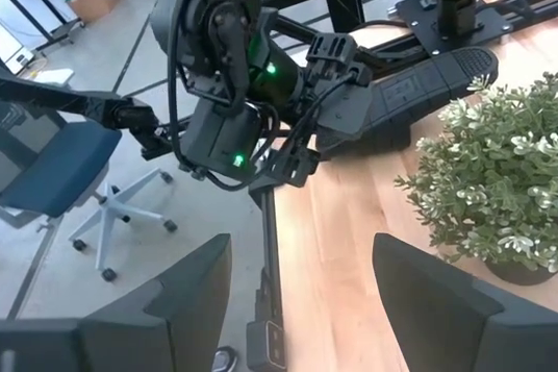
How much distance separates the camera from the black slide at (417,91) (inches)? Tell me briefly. The black slide at (417,91) sits 18.2in from the camera.
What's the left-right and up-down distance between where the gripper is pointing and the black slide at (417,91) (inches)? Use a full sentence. The in-plane displacement between the gripper axis and the black slide at (417,91) amounts to 7.4in to the right and 0.7in up.
